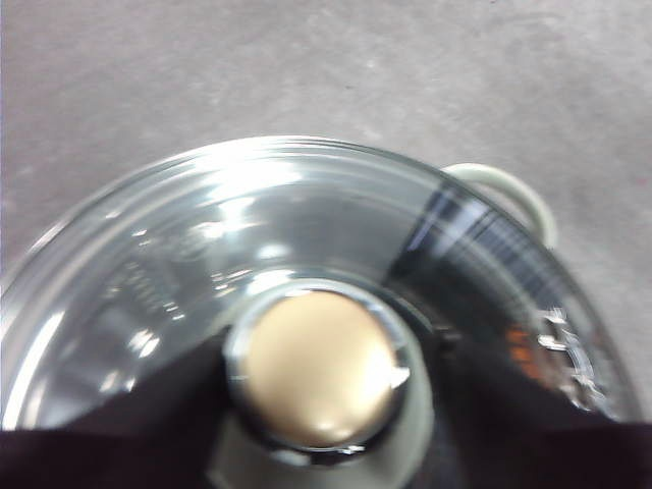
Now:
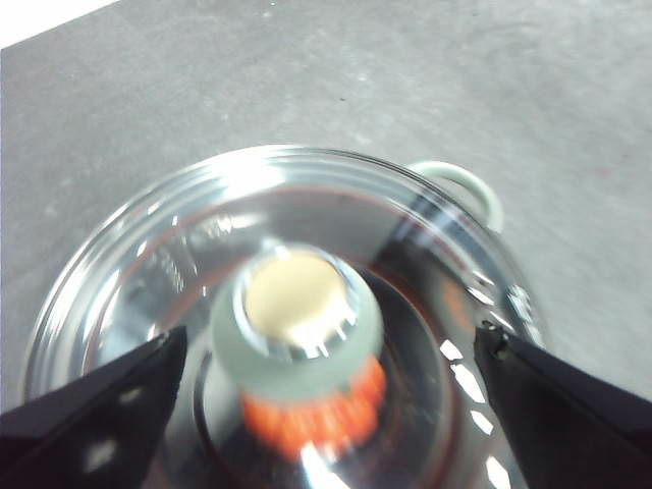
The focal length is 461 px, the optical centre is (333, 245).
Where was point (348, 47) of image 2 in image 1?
[356, 30]
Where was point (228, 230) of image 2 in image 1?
[216, 238]
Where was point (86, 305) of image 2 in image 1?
[24, 338]
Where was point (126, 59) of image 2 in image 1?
[103, 31]
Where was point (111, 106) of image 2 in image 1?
[83, 84]
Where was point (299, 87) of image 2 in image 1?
[300, 71]
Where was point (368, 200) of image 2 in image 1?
[391, 208]
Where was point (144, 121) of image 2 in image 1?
[120, 103]
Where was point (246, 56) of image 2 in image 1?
[240, 34]
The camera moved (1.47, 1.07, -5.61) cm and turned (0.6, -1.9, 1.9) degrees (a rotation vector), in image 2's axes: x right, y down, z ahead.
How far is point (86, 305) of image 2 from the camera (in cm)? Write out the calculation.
Match in image 1: (24, 338)
Lens distortion: small
With the camera's turn undone = (24, 338) rotated by (-0.6, 1.9, -1.9) degrees = (48, 351)
Parallax in y = 351 - 305 = 46 px
Pixels from centre = 351 - 245 = 106 px
Depth = (focal length × move down - pixels from centre × move ahead) / parallax = (461 × 1.07 - 106 × (-5.61)) / 46 = (493.27 - (-594.66)) / 46 = 1087.93 / 46 = 23.7 cm
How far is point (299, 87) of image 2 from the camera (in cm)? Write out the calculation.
Match in image 1: (300, 71)
Lens distortion: small
With the camera's turn undone = (300, 71) rotated by (-0.6, 1.9, -1.9) degrees = (310, 78)
Parallax in x = 310 - 299 = 11 px
Pixels from centre = 310 - 333 = -23 px
Depth = (focal length × move right - pixels from centre × move ahead) / parallax = (461 × 1.47 - (-23) × (-5.61)) / 11 = (677.67 - 129.03) / 11 = 548.64 / 11 = 49.9 cm
